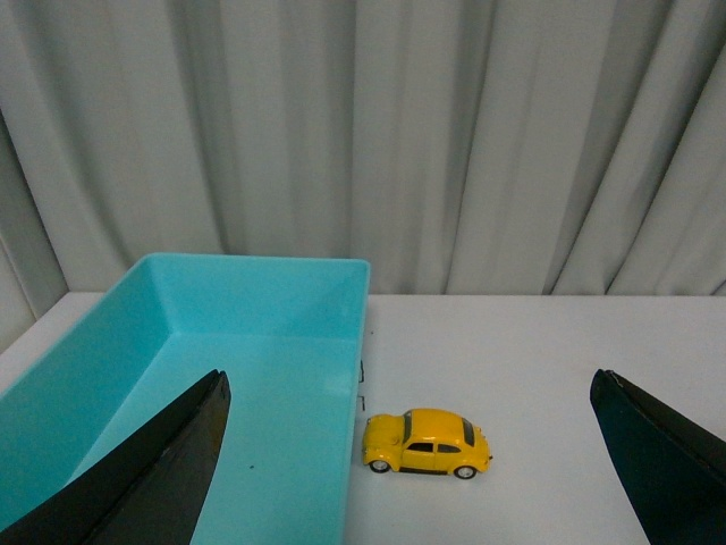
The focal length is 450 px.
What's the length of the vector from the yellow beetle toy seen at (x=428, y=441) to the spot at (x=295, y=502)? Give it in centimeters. 11.3 cm.
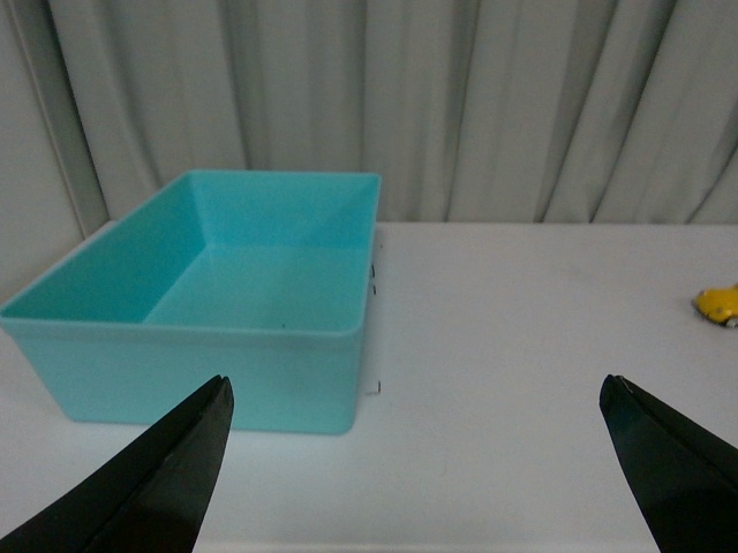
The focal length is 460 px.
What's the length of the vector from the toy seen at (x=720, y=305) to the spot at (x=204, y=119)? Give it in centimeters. 64.0 cm.
